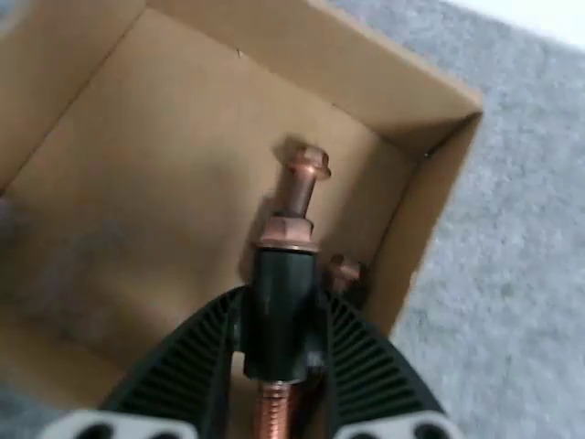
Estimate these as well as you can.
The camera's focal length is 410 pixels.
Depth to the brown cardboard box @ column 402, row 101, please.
Around 16.9 centimetres.
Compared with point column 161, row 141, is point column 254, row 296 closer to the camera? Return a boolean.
true
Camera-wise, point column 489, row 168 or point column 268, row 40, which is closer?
That would be point column 268, row 40.
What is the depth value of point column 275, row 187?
Around 18.6 centimetres.
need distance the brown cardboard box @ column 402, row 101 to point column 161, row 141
approx 10.5 centimetres
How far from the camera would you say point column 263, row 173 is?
Looks like 18.7 centimetres.
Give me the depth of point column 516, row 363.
It's about 18.5 centimetres away.
